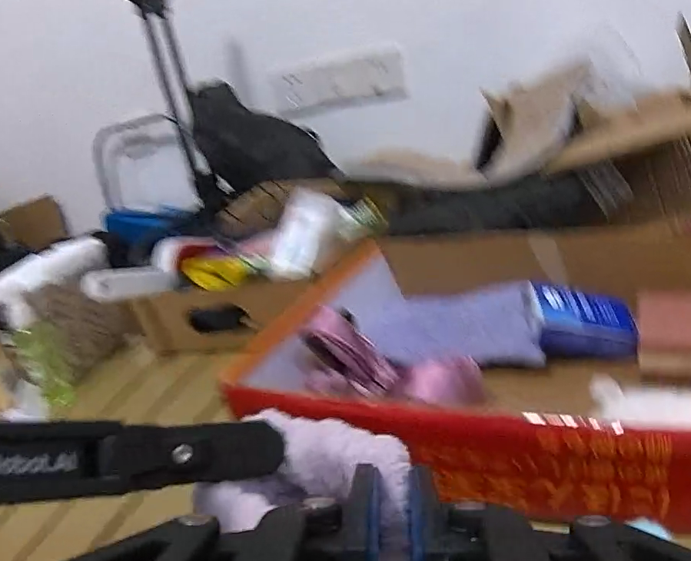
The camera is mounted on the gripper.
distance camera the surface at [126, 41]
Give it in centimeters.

approx. 111.4 centimeters

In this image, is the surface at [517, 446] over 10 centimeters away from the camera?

yes

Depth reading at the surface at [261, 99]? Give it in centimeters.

approx. 107.0 centimeters

